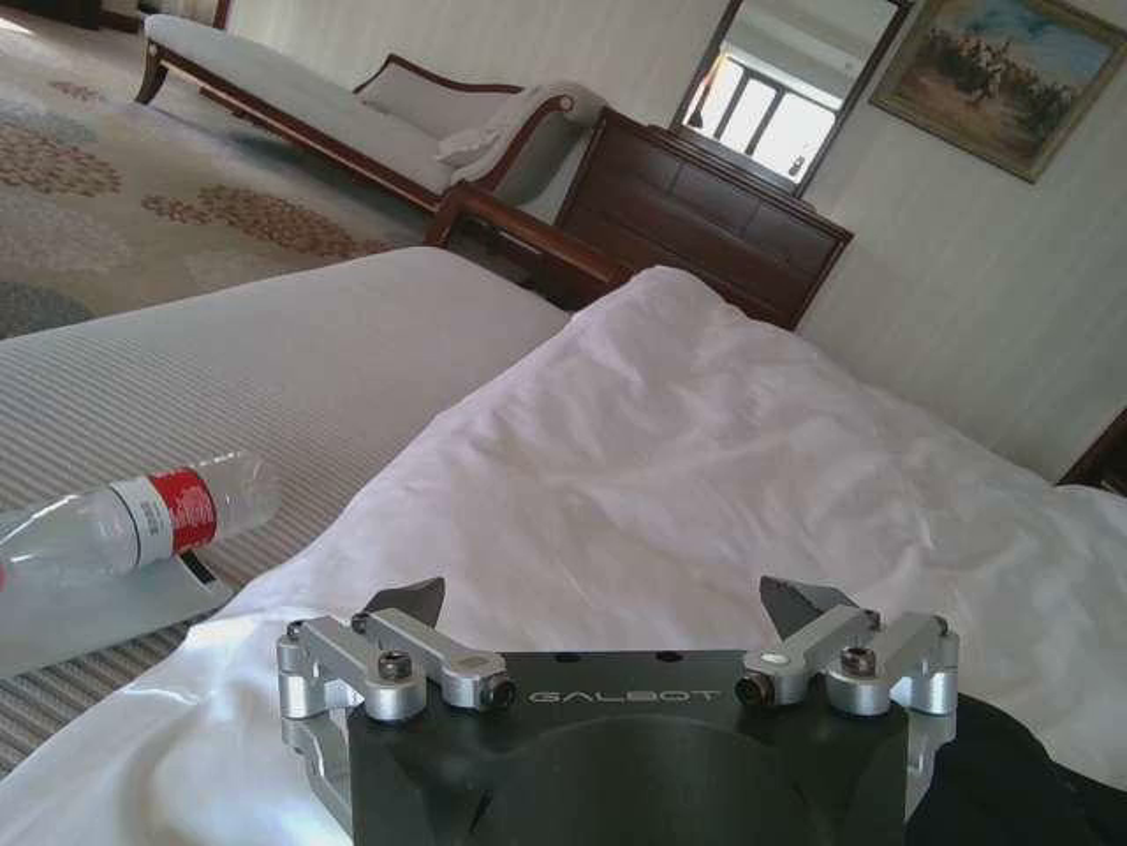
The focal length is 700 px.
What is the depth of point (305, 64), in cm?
345.6
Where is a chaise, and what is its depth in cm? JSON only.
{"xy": [416, 131], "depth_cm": 317.0}
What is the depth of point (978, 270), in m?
3.101
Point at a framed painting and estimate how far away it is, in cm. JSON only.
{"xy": [999, 78], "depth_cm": 284.1}
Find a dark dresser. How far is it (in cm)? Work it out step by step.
Location: (652, 201)
Endpoints: (582, 164), (818, 289)
Apparent size = √((818 - 582)² + (289 - 164)²) = 267 px
Real size ≈ 111.6 cm
Distance = focal length · real size / apparent size = 700 · 111.6 / 267 = 292.6 cm
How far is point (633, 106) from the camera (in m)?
3.200
